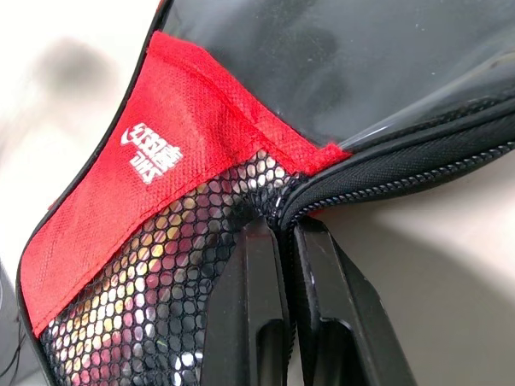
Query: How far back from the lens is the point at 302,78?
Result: 4.3 in
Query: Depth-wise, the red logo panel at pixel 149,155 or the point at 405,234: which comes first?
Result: The point at 405,234
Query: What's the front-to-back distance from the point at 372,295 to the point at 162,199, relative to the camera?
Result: 1.5 in
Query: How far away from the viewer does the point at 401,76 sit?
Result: 3.6 in
